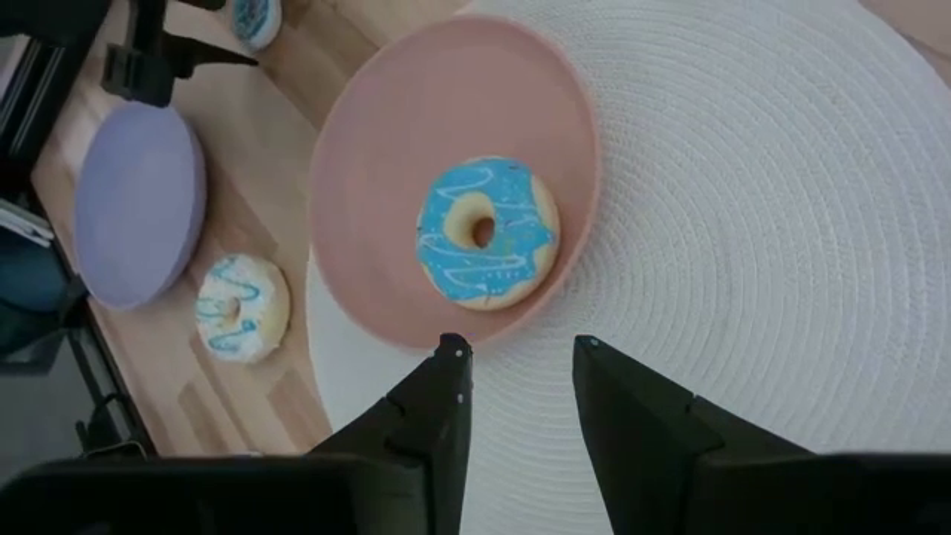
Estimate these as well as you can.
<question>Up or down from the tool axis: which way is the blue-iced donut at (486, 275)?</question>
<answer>Down</answer>
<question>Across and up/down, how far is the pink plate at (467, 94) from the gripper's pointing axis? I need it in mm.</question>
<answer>17 mm left; 53 mm up</answer>
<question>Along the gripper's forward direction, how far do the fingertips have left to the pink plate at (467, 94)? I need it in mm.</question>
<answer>220 mm</answer>
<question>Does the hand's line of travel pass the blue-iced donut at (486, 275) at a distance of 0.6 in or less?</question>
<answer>No</answer>
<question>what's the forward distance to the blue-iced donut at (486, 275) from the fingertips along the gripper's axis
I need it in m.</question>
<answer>0.137 m</answer>
